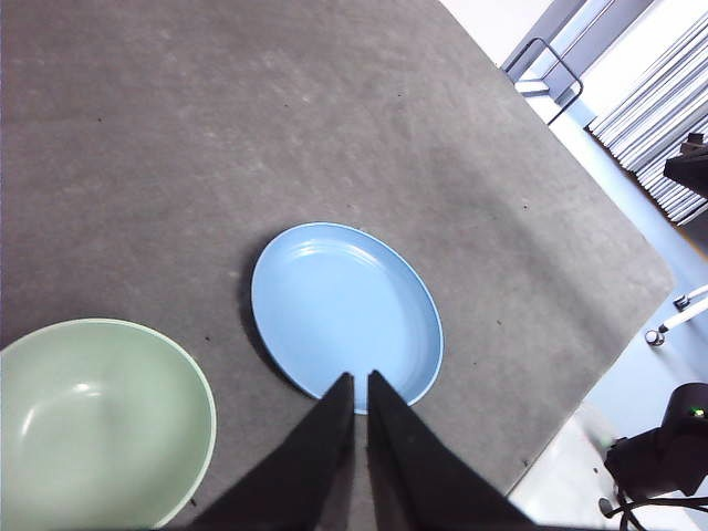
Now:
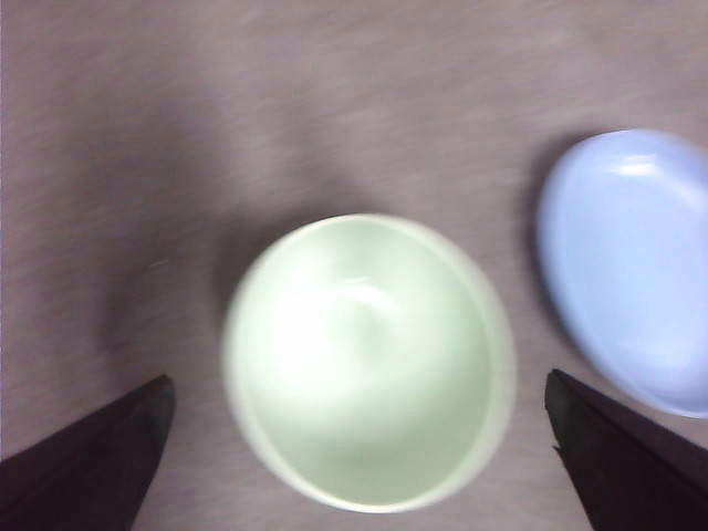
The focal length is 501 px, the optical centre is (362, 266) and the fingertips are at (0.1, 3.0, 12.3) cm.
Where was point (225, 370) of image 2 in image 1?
out of view
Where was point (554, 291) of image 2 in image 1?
[270, 353]
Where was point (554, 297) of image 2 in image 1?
[272, 357]
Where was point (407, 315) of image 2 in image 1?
[134, 398]
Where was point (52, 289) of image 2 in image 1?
out of view
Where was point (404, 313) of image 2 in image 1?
[130, 397]
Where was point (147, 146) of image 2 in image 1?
out of view
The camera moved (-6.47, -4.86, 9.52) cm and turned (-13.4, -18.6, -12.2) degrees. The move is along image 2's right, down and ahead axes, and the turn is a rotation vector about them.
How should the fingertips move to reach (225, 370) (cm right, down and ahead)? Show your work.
Match in image 1: out of view, so can't triangulate
Estimated depth ≈ 27.2 cm
Right of the camera = (x - centre x) × depth / focal length = (225 - 362) × 27.2 / 501 = -7.4 cm
Down from the camera = (y - centre y) × depth / focal length = (370 - 266) × 27.2 / 501 = 5.6 cm
From the fingertips = (right, down, depth) - fingertips = (-7.4, 5.6, 27.2) - (0.1, 3.0, 12.3) = (-7.5, 2.6, 14.9) cm
Would closing now pinch that exact spot? no
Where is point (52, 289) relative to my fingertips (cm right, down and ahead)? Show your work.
Match in image 1: out of view, so can't triangulate
Estimated depth ≈ 25.5 cm
Right of the camera ≈ -15.6 cm
Down from the camera ≈ 1.2 cm
From the fingertips = (right, down, depth) - fingertips = (-15.6, 1.2, 25.5) - (0.1, 3.0, 12.3) = (-15.7, -1.8, 13.2) cm
Would closing now pinch that exact spot? no
